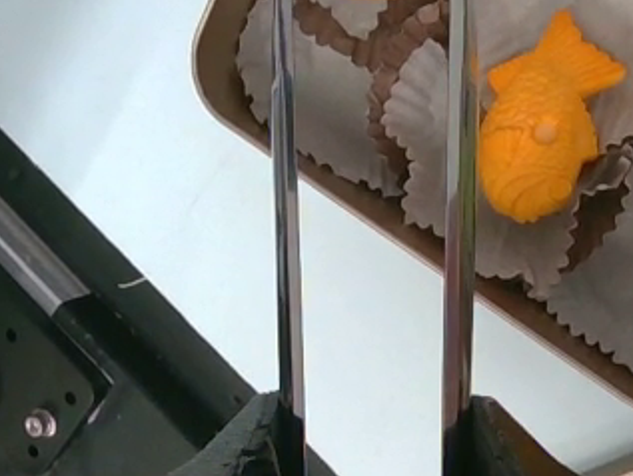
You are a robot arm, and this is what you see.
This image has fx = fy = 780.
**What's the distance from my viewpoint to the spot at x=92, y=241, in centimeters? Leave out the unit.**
35.6

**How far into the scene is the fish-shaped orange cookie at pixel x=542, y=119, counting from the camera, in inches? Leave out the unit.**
9.1

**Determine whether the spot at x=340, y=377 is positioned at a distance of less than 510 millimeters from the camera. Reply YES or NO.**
YES

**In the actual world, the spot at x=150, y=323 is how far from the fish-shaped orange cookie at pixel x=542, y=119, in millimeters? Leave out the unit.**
199

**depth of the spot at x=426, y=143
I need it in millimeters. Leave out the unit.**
252

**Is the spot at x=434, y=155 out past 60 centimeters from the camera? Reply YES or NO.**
NO

